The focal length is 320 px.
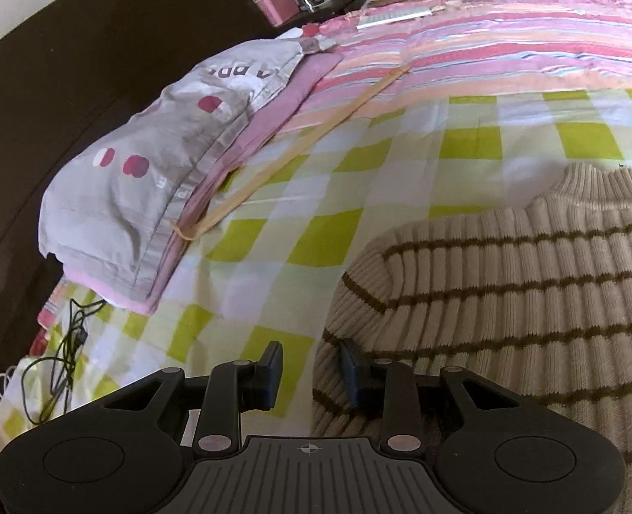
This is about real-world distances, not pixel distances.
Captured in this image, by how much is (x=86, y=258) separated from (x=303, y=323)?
1.016 ft

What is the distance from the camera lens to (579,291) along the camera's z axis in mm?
104

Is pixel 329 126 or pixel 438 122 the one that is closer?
pixel 438 122

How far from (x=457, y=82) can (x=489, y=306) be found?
353 mm

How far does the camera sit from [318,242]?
264 millimetres

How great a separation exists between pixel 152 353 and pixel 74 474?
0.938 feet

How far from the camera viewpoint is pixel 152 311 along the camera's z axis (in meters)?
0.320

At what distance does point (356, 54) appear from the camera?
1.915ft

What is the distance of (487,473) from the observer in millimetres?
43

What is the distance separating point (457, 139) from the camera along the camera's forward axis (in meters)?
0.266

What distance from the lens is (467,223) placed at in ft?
0.456

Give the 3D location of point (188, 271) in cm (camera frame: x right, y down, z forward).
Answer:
(-13.9, 1.4, 33.3)

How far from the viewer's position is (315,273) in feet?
0.796

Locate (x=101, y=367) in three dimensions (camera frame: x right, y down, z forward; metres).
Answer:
(-0.266, 0.135, 0.318)

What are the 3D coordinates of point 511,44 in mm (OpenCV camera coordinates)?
(307, -339, 356)

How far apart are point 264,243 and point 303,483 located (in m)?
0.263

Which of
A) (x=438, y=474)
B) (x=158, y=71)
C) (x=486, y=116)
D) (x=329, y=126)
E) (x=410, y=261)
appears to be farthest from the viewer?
(x=158, y=71)

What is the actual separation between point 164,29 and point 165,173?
2.401ft

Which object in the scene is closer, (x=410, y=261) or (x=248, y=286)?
(x=410, y=261)

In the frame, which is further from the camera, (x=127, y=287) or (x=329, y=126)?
(x=329, y=126)

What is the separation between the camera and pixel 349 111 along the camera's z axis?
43.1cm

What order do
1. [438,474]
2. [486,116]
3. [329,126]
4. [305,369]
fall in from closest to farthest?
[438,474], [305,369], [486,116], [329,126]
